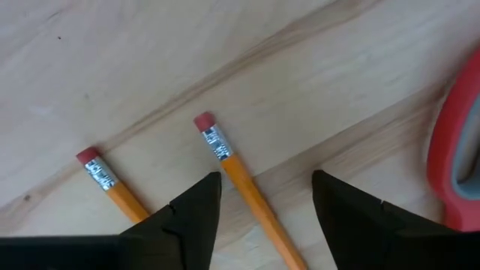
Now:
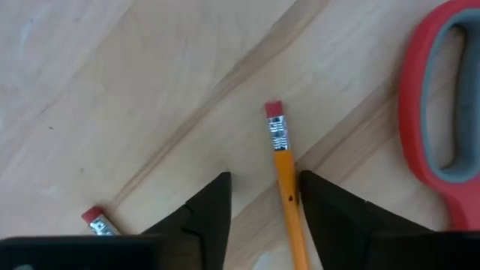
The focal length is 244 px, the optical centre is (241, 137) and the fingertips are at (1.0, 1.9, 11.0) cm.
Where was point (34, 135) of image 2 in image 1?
[37, 41]
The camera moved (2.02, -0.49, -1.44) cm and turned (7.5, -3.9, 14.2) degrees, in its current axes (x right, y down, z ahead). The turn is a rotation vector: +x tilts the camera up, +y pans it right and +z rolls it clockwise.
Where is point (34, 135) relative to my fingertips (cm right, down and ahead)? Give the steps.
Match in image 1: (37, 41)
Lens distortion: small
Corrected for the turn = (37, 41) rotated by (-7.5, 3.9, -14.2) degrees = (57, 126)
Disparity in x = 57 - 34 = 23 px
Pixels from centre = 57 - 241 = -184 px
Depth = (focal length · move right - pixels from centre · move ahead) / disparity = (244 · 2.02 - (-184) · (-1.44)) / 23 = (492.88 - 264.96) / 23 = 227.92 / 23 = 9.9 cm
Right of the camera = (x - centre x) · depth / focal length = (34 - 241) · 9.9 / 244 = -8.4 cm
Down from the camera = (y - centre y) · depth / focal length = (135 - 137) · 9.9 / 244 = -0.1 cm
From the fingertips = (right, down, depth) - fingertips = (-8.4, -0.1, 9.9) - (1.0, 1.9, 11.0) = (-9.4, -2.0, -1.1) cm
Between the fingers? no
